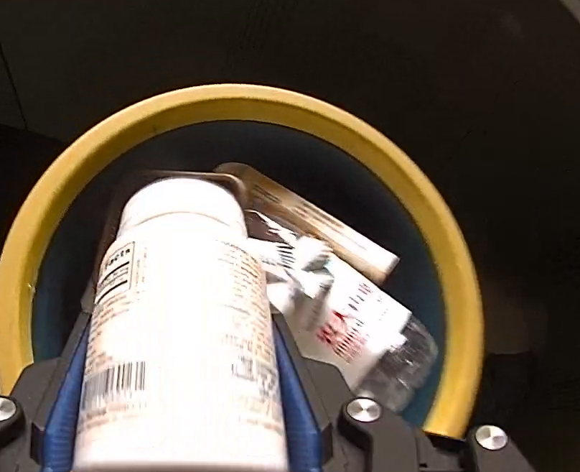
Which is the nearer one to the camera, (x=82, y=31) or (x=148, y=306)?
(x=148, y=306)

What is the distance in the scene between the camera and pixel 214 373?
8.2cm

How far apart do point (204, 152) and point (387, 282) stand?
0.129 metres

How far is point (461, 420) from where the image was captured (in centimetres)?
19.5

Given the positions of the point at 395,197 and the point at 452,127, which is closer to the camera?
the point at 395,197

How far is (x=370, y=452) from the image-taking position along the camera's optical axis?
7.3 cm

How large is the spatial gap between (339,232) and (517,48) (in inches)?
13.85

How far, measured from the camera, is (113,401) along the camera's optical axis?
76 mm

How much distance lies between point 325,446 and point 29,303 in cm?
14.1

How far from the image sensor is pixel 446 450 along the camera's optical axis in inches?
3.23

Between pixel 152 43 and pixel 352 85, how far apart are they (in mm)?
258

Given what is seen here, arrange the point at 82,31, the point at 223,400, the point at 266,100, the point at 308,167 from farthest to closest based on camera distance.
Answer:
the point at 82,31 → the point at 308,167 → the point at 266,100 → the point at 223,400

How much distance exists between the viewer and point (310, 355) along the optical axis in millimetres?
197

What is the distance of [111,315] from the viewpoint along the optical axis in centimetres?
9.0

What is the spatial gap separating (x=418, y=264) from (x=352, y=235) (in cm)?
4.1

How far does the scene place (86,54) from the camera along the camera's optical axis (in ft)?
1.755

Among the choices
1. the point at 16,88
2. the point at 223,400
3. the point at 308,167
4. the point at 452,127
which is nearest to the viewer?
the point at 223,400

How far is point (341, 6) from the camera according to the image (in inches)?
16.48

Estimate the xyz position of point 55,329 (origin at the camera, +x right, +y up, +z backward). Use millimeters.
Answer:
(-107, -45, -182)

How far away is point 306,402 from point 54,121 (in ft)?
2.640

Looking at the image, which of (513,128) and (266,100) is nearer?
(266,100)

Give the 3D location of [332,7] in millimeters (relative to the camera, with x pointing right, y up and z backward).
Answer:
(56, 235, -420)

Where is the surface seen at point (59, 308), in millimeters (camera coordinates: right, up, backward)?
(-107, -36, -187)
